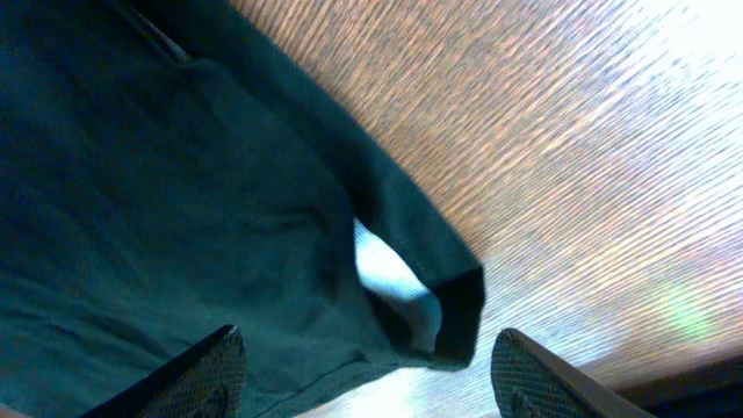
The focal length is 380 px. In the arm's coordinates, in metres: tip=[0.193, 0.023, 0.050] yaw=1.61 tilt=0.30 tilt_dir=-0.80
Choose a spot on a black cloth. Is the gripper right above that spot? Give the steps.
Black cloth: pixel (194, 173)
Spot straight below the gripper: (404, 206)
Gap right in the picture ~ -0.088 m
Gap up in the picture ~ 0.004 m
Picture right, in the arm's axes = (cos(yaw), sin(yaw)) = (cos(1.61), sin(1.61)) = (-0.039, 0.999)
Picture up, in the arm's axes = (-sin(yaw), cos(yaw)) = (-0.999, -0.039)
Move = gap right * picture right + gap up * picture up = -0.088 * (-0.039, 0.999) + 0.004 * (-0.999, -0.039) = (-0.001, -0.088) m
New position = tip + move = (0.193, 0.023) + (-0.001, -0.088) = (0.192, -0.065) m
Length of the move = sqrt((-0.001)**2 + (-0.088)**2) = 0.088 m
Lined up (within 0.02 m)? 0.088 >= 0.02, so no
